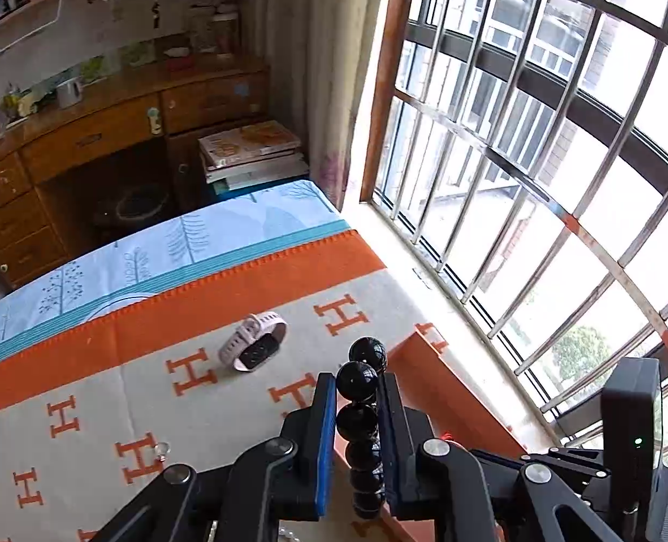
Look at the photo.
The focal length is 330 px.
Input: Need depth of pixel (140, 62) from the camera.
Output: 40.6 in
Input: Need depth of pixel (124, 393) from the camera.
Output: 11.0 in
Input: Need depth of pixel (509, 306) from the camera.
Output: 26.5 in
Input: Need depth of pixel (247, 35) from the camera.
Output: 39.4 in
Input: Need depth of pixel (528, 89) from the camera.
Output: 18.8 in
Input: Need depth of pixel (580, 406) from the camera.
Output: 21.0 in
